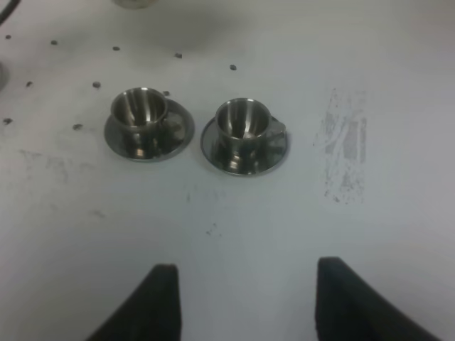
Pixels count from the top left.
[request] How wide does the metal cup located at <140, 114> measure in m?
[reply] 0.05 m, roughly.
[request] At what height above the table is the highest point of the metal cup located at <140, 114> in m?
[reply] It reaches 0.04 m.
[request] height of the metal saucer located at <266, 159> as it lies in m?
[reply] It's 0.02 m tall.
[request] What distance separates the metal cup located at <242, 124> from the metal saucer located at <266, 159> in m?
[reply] Close to 0.05 m.
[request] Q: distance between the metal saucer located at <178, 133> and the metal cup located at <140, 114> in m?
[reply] Approximately 0.05 m.
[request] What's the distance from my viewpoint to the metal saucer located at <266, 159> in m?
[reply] Around 0.44 m.
